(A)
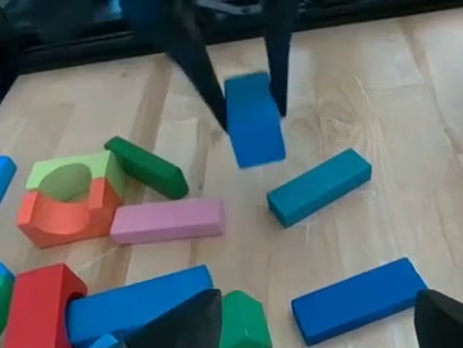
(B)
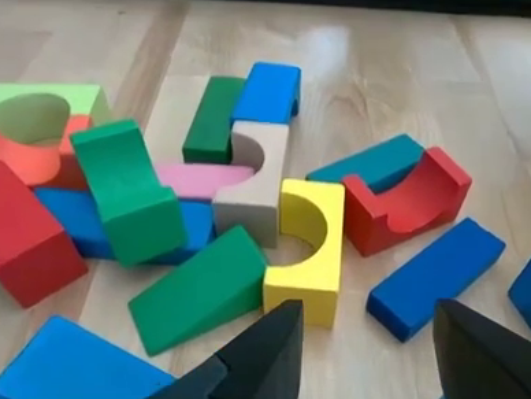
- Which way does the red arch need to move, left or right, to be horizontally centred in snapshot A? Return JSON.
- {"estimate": "right"}
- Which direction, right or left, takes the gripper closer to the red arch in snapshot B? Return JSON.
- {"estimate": "right"}
